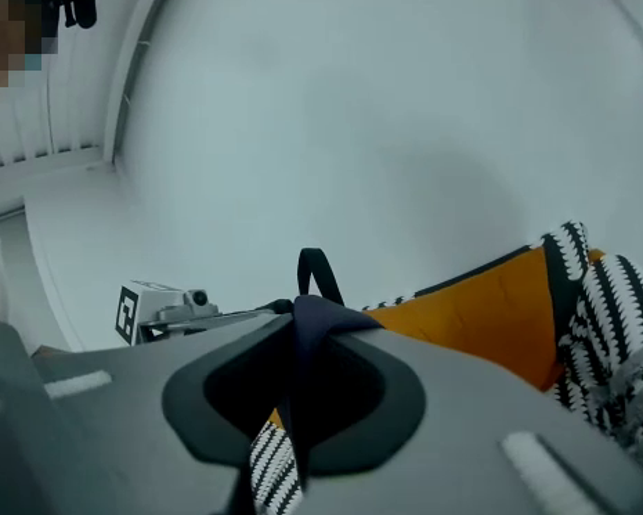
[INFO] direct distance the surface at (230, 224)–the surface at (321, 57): 84 centimeters
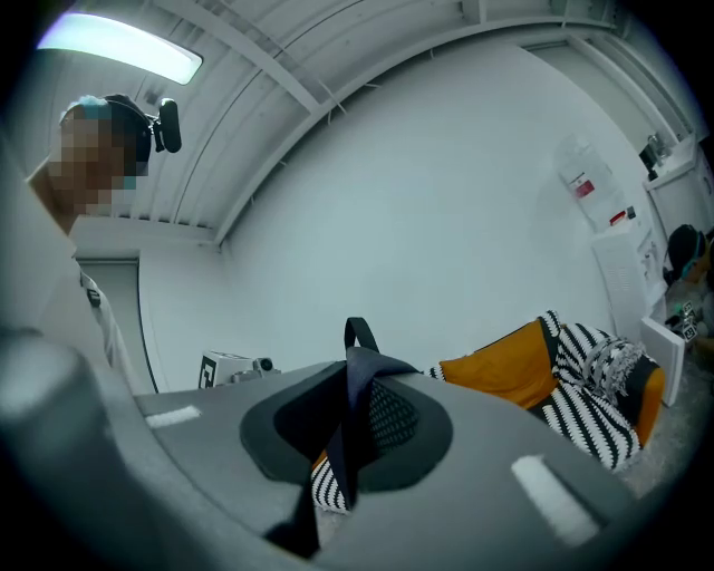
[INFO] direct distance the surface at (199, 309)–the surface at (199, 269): 55 centimeters
